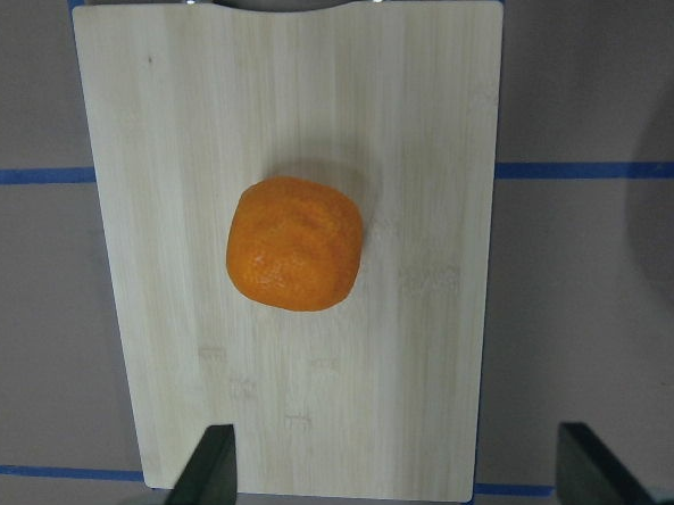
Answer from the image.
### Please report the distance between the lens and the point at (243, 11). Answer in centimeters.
Roughly 29.8 centimeters

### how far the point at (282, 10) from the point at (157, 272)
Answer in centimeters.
Roughly 18.2 centimeters

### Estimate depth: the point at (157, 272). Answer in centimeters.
Roughly 35.4 centimeters

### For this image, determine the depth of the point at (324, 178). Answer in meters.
Roughly 0.322 meters

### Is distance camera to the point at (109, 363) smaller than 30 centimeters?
No

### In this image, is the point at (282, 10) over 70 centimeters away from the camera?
No

